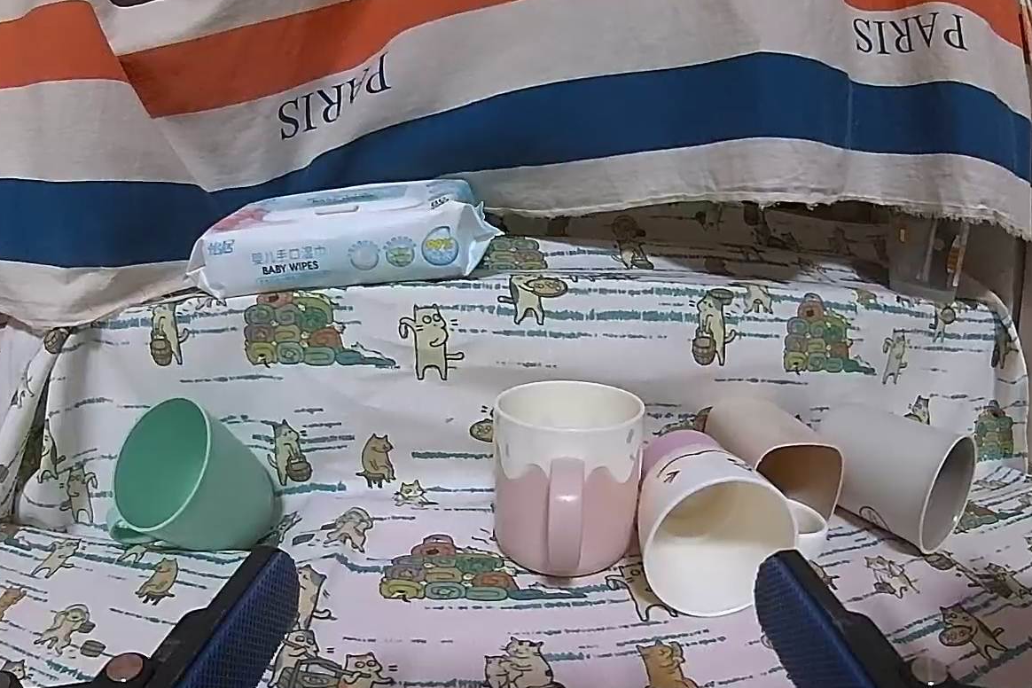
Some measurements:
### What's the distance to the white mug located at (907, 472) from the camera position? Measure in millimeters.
270

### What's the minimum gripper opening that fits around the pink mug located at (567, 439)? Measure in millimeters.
75

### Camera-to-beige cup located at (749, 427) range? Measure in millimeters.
340

